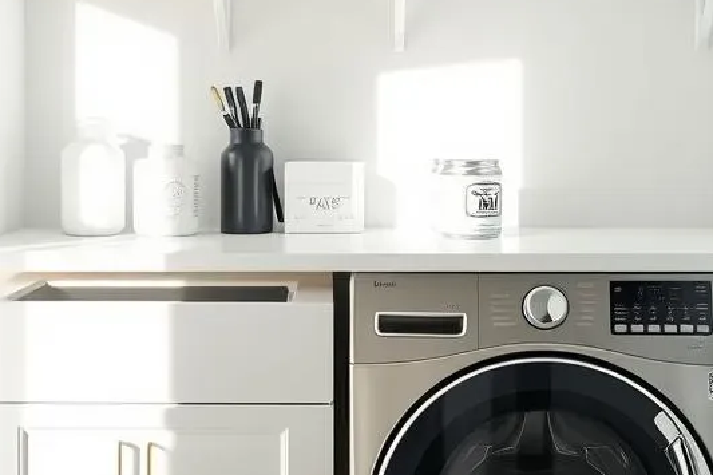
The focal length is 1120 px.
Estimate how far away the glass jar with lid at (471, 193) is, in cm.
229.5
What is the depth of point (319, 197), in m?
2.42
